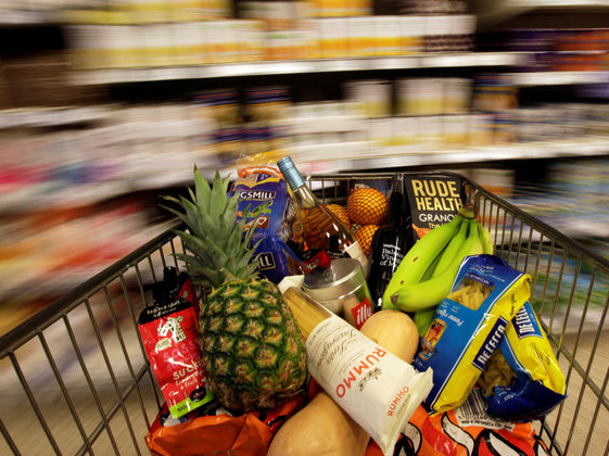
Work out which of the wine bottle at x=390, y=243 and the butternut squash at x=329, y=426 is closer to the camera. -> Looks like the butternut squash.
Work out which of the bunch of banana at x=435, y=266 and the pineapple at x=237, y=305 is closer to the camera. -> Looks like the pineapple.
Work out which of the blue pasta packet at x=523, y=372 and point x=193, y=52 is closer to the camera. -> Looks like the blue pasta packet at x=523, y=372.
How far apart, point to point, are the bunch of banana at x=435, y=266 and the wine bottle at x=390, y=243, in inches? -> Roughly 3.4 inches in a straight line.
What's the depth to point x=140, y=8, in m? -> Maybe 0.801 meters.
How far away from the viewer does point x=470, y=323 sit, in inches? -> The camera is 20.8 inches from point x=470, y=323.
